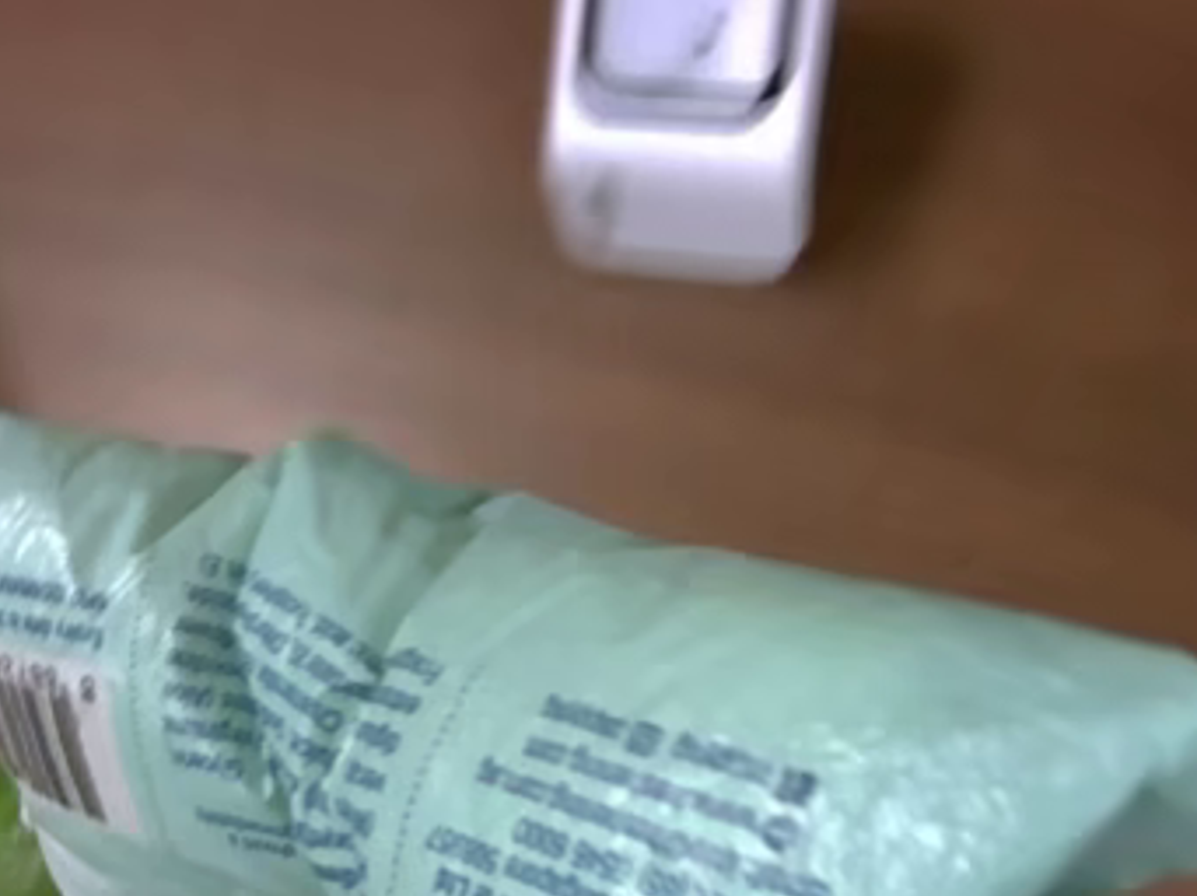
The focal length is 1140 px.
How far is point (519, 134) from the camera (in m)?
0.457
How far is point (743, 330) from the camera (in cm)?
42.3
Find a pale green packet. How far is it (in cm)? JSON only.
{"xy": [677, 792], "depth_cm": 6.9}
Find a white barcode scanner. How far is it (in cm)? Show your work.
Location: (691, 68)
Edge pixels: (546, 116), (814, 141)
Span in pixels = sqrt((814 - 546)^2 + (141 - 116)^2) = 269 px
Physical span: about 9.0 cm
Depth = focal length * physical span / span in pixels = 1140 * 9.0 / 269 = 38.1 cm
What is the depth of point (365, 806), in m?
0.078
